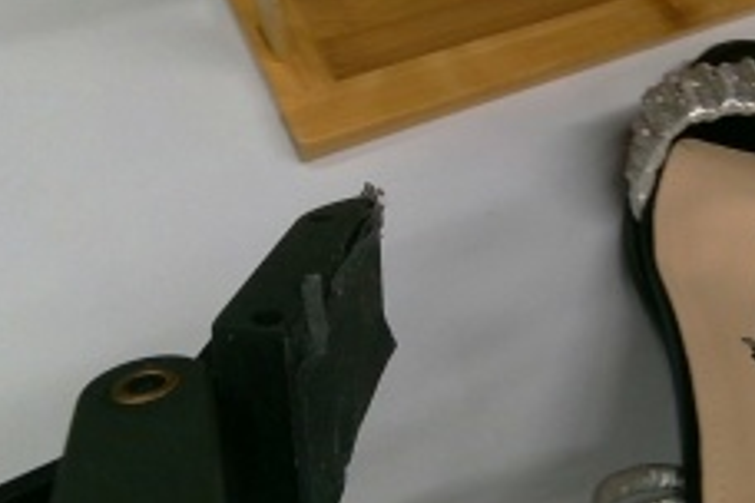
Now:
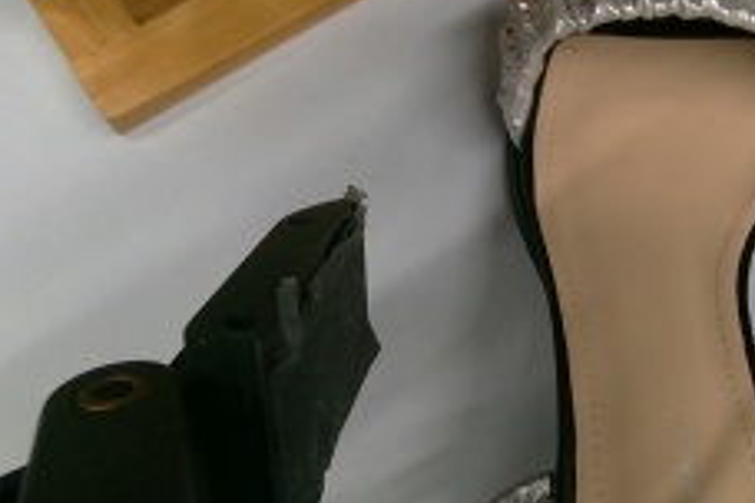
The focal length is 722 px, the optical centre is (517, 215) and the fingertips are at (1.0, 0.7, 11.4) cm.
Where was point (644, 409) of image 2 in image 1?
out of view
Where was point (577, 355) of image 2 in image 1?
[700, 374]
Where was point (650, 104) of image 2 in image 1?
out of view
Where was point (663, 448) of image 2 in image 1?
out of view
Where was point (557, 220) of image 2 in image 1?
[675, 276]
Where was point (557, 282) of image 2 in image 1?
[679, 319]
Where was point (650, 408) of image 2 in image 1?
out of view
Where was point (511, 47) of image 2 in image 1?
[647, 128]
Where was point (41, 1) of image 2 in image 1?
[262, 54]
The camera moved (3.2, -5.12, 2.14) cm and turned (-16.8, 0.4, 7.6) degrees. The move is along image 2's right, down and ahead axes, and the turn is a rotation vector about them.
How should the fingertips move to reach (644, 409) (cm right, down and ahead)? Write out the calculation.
In image 1: out of view, so can't triangulate
Depth ≈ 15.8 cm
Right of the camera = (x - centre x) × depth / focal length = (644 - 517) × 15.8 / 722 = 2.8 cm
Down from the camera = (y - centre y) × depth / focal length = (409 - 215) × 15.8 / 722 = 4.2 cm
Offset = (right, down, depth) - fingertips = (2.8, 4.2, 15.8) - (1.0, 0.7, 11.4) = (1.8, 3.5, 4.4) cm
If I closed now, would that point be between the fingertips? no
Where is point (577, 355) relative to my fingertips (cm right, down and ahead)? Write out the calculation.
In image 1: (700, 374)
Lens distortion: small
Without the rotation = (700, 374) rotated by (16.8, -0.4, -7.6) degrees = (697, 135)
Disparity in y = 135 - 355 = -220 px
Pixels from centre = 135 - 215 = -80 px
Depth = (focal length × move down - pixels from centre × move ahead) / disparity = (722 × (-5.12) - (-80) × 2.14) / (-220) = (-3696.64 - (-171.2)) / (-220) = -3525.44 / (-220) = 16.0 cm
Right of the camera = (x - centre x) × depth / focal length = (577 - 517) × 16.0 / 722 = 1.3 cm
Down from the camera = (y - centre y) × depth / focal length = (355 - 215) × 16.0 / 722 = 3.1 cm
Offset = (right, down, depth) - fingertips = (1.3, 3.1, 16.0) - (1.0, 0.7, 11.4) = (0.3, 2.4, 4.6) cm
If I closed now, would that point be between the fingertips? no
